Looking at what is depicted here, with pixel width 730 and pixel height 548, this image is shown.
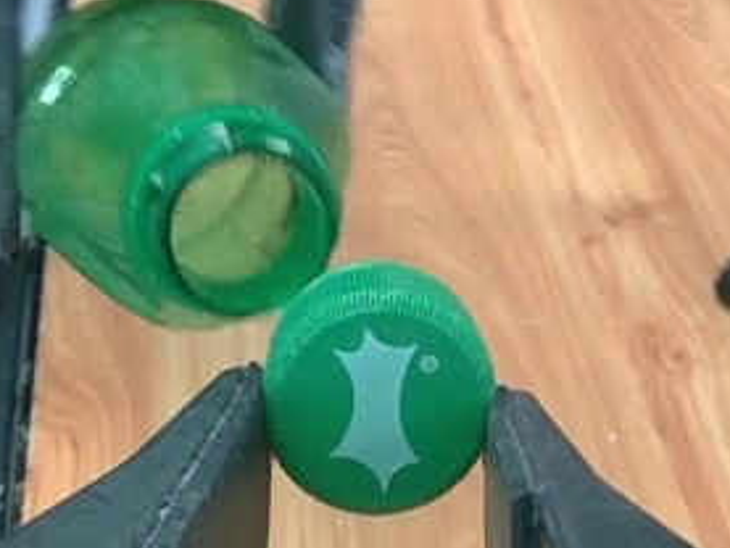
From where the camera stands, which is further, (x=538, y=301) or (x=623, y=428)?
(x=538, y=301)

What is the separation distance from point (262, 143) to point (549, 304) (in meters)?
0.38

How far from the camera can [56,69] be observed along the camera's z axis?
19.4cm

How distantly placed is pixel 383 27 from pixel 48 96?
1.603 ft

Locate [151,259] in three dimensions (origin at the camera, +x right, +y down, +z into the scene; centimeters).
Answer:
(-2.9, -0.2, 15.6)

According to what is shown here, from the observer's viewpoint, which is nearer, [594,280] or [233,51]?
[233,51]

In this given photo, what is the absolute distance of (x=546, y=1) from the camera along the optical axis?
0.69 m

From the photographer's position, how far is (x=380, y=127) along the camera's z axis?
602 mm

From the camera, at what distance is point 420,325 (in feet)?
0.45

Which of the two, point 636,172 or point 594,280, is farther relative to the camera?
point 636,172

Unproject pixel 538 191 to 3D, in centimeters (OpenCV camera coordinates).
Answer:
(8.9, -4.2, 57.3)

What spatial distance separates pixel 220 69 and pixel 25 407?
321 millimetres

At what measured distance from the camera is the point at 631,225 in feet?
1.84

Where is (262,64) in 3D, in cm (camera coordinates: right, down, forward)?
(-1.7, -3.6, 19.3)

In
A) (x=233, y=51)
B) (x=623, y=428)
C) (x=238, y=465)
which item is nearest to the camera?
(x=238, y=465)

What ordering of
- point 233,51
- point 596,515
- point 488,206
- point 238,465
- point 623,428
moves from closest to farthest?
point 596,515, point 238,465, point 233,51, point 623,428, point 488,206

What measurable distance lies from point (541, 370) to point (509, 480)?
1.279ft

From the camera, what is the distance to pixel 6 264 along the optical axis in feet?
1.71

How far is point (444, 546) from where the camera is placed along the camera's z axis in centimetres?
43.2

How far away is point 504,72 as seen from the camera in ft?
2.10

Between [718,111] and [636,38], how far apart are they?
76 millimetres

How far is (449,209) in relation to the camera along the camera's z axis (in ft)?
1.84

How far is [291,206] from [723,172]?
479 mm
